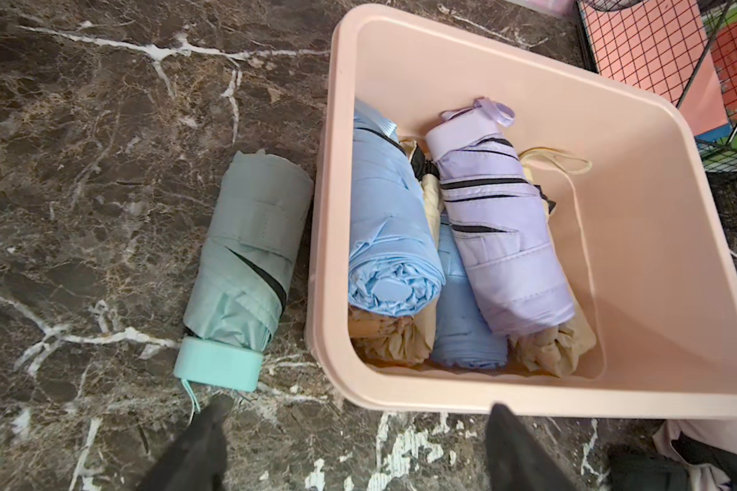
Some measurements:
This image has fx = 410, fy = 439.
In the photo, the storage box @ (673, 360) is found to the right of the gripper.
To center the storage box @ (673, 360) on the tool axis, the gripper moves 0.231 metres to the right and 0.148 metres down.
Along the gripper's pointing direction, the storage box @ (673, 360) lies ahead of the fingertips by 0.152 metres.
